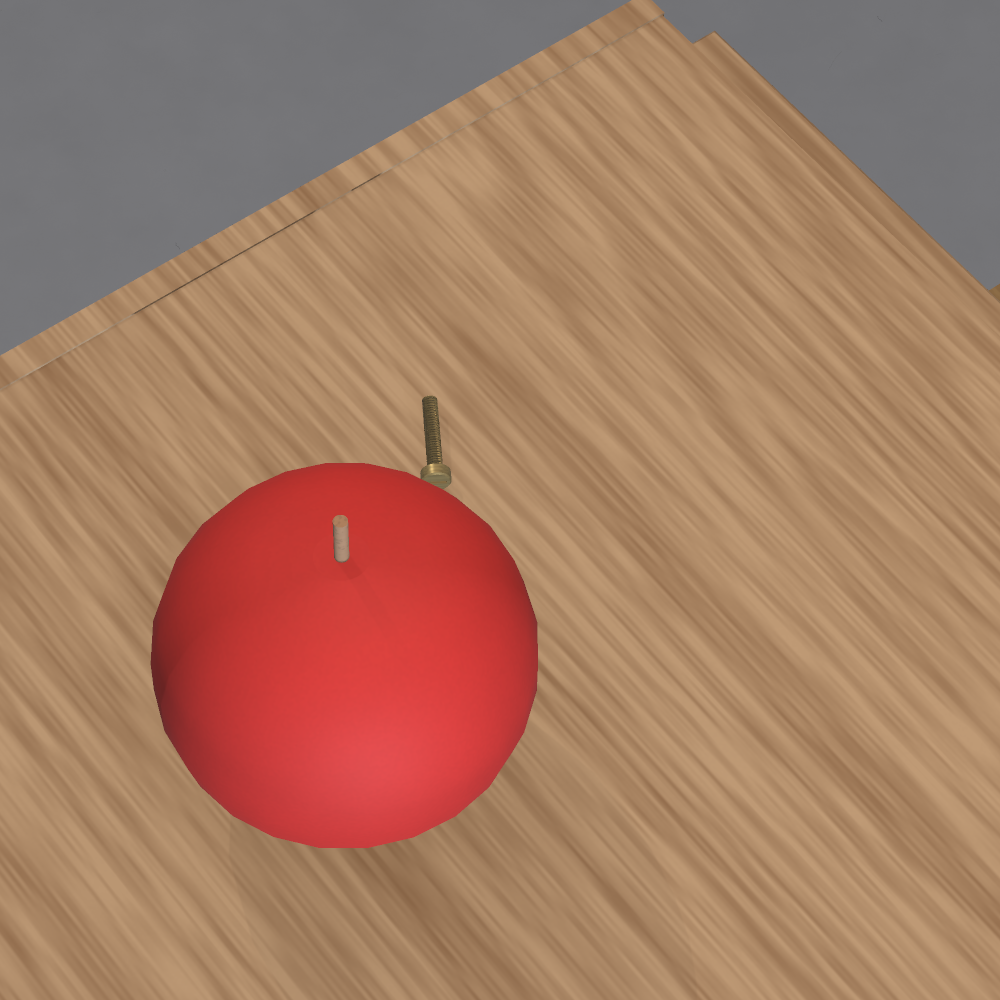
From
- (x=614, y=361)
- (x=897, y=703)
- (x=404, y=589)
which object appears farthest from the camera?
(x=614, y=361)

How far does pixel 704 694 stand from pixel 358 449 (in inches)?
3.25

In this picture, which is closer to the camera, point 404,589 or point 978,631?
point 404,589

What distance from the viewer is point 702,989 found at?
602 millimetres

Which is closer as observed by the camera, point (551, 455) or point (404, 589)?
point (404, 589)

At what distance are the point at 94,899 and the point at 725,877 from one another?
0.11 metres

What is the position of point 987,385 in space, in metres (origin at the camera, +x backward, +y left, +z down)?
(-0.676, -0.093, -0.022)

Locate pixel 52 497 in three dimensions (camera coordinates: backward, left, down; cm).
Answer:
(-65.7, 8.3, 0.0)

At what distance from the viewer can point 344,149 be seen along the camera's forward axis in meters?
2.13

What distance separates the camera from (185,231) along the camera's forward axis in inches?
82.35

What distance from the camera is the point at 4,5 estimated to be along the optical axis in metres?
2.19

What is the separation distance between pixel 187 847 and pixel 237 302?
0.12 m

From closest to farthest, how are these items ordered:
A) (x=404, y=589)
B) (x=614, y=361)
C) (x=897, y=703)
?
(x=404, y=589)
(x=897, y=703)
(x=614, y=361)

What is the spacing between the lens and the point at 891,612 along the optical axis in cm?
64.6

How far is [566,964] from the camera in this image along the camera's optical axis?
604mm

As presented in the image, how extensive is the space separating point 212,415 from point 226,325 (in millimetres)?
21

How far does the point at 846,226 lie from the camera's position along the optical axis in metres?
0.70

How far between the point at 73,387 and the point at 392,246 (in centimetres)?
6.9

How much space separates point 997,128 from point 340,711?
163.0 cm

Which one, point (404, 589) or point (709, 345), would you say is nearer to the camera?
point (404, 589)

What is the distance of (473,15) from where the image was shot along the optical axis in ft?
7.20

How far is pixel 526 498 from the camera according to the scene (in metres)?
0.66

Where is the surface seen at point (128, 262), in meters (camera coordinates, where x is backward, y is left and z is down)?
(-2.078, 0.218, -0.139)
